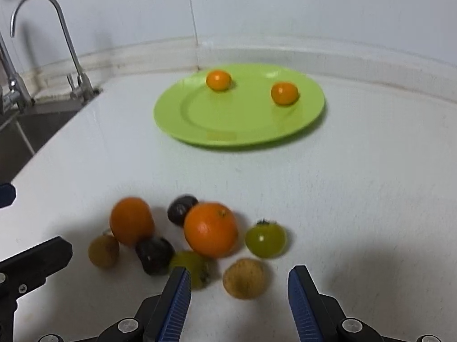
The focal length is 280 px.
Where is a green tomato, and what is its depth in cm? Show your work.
Position in the image: (266, 239)
Edges: (244, 239), (286, 239)
Span in pixels = 286 − 244 = 42 px
True span ≈ 2.9 cm
Depth = focal length × true span ÷ span in pixels = 280 × 2.9 ÷ 42 = 19.3 cm
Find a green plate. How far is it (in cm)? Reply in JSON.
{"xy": [241, 115], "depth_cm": 32.9}
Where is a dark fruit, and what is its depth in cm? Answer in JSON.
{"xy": [153, 251], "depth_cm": 18.6}
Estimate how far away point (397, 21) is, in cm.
30.9
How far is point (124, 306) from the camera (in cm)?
18.1
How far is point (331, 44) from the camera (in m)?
0.375
